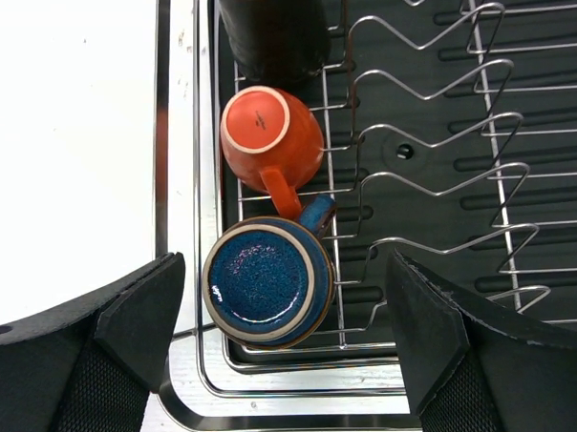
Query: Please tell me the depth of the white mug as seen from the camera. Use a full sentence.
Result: I don't see the white mug anywhere in the frame.
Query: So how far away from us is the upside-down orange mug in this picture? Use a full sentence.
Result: The depth at the upside-down orange mug is 20.0 centimetres.
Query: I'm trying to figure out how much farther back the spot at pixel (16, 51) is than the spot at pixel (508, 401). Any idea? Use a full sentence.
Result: The depth of the spot at pixel (16, 51) exceeds that of the spot at pixel (508, 401) by 30.2 centimetres.
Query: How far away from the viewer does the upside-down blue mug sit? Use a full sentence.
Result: From the viewpoint of this photo, the upside-down blue mug is 16.1 centimetres away.
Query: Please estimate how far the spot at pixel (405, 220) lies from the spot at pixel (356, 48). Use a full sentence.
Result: The Euclidean distance from the spot at pixel (405, 220) to the spot at pixel (356, 48) measures 14.4 centimetres.
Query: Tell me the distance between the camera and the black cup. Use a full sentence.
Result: Looking through the camera, the black cup is about 20.8 centimetres away.
